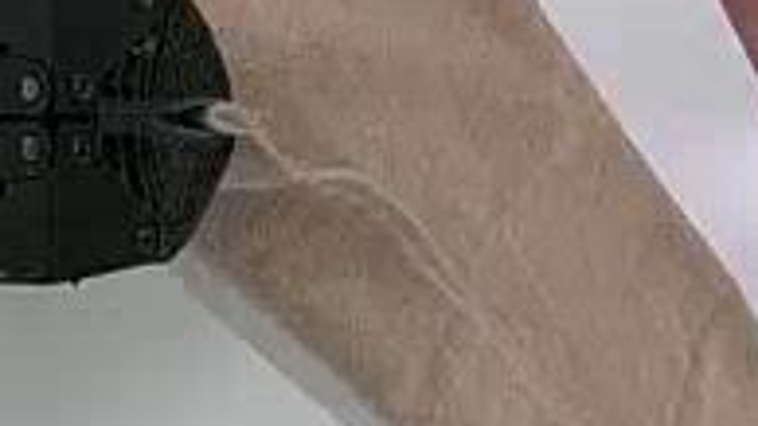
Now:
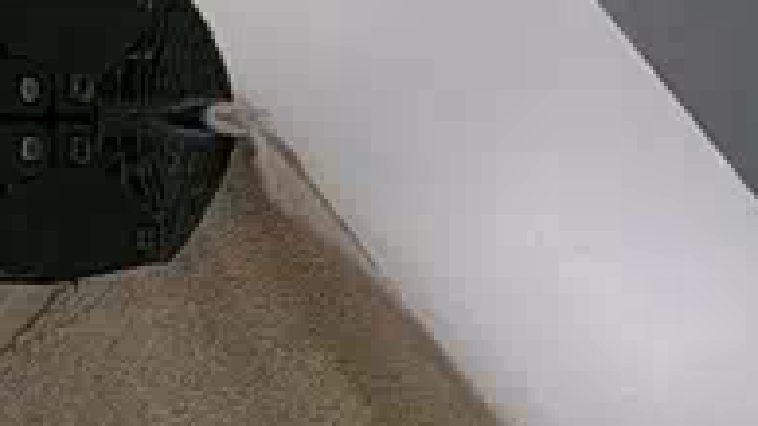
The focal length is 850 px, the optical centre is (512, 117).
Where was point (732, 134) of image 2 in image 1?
hidden
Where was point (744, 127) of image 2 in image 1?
hidden
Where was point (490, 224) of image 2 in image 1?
out of view
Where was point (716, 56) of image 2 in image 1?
out of view
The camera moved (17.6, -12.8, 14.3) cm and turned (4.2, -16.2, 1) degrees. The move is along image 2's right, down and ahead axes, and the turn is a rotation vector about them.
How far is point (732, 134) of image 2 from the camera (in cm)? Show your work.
In image 1: hidden, so can't triangulate
Depth ≈ 172.3 cm
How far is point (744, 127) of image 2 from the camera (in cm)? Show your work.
In image 1: hidden, so can't triangulate
Depth ≈ 174.9 cm
